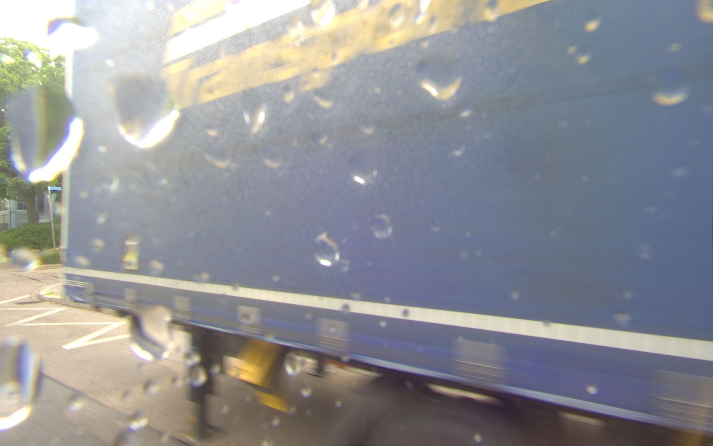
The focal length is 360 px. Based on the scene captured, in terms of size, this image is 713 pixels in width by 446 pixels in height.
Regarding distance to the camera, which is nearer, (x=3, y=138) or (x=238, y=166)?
(x=238, y=166)

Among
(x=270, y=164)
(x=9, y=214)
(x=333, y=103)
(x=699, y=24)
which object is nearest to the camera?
(x=699, y=24)

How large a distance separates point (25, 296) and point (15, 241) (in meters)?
16.4

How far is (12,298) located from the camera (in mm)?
8938

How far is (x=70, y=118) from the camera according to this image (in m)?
2.94

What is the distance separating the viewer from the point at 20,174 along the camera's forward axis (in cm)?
1945

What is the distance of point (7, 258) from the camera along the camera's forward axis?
19.1 metres

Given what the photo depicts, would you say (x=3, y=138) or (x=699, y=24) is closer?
(x=699, y=24)

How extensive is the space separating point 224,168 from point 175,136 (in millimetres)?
497

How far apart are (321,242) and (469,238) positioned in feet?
2.23

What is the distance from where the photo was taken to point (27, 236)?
21629 millimetres

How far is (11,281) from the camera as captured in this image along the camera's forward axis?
1154cm

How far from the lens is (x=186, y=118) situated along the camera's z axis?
2163mm

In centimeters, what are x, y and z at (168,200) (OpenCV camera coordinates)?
(-116, -18, 223)

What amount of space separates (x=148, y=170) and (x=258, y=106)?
3.44 feet

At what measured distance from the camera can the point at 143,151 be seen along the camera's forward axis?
2.37m

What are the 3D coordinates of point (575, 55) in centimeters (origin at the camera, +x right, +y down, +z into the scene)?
(60, -46, 101)

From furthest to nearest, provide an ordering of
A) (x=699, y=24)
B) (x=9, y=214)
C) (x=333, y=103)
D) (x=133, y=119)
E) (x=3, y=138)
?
1. (x=9, y=214)
2. (x=3, y=138)
3. (x=133, y=119)
4. (x=333, y=103)
5. (x=699, y=24)

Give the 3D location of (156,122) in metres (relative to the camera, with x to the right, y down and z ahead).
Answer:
(-1.29, -0.66, 2.34)

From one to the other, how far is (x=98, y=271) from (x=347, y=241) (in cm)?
223

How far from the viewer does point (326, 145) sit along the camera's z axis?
1505 millimetres

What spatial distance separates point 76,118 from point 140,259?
4.89ft
